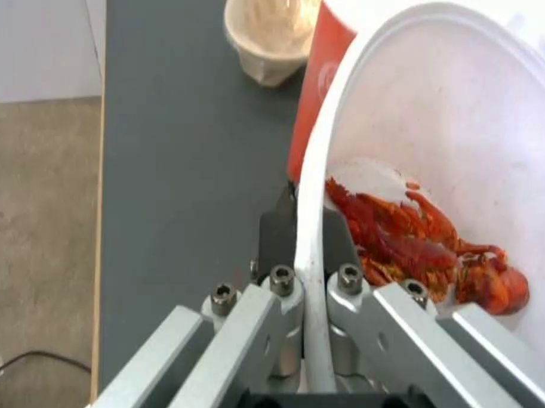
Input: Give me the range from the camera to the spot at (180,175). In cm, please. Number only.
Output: 33.5
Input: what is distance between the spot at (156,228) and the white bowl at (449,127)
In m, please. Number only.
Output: 0.270
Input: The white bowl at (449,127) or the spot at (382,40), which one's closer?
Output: spot at (382,40)
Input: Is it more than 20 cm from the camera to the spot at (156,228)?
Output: yes
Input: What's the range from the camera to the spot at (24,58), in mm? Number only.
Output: 1152
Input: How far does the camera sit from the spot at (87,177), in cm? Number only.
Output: 114.4
